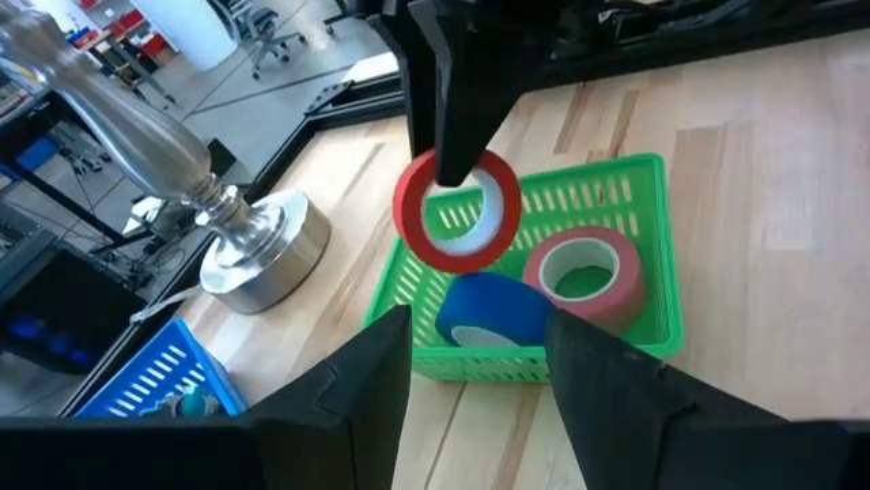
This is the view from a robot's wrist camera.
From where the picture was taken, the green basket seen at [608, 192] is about 0.245 m away.
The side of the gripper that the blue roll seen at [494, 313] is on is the right.
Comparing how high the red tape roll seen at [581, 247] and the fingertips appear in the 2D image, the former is higher.
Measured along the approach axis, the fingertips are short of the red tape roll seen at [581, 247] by 0.129 m.
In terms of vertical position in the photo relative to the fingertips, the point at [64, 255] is further up.
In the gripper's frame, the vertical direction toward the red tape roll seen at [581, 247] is down.
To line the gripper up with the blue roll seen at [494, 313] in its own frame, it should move 0.015 m right and 0.041 m down.
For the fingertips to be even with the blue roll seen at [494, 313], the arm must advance 0.083 m.
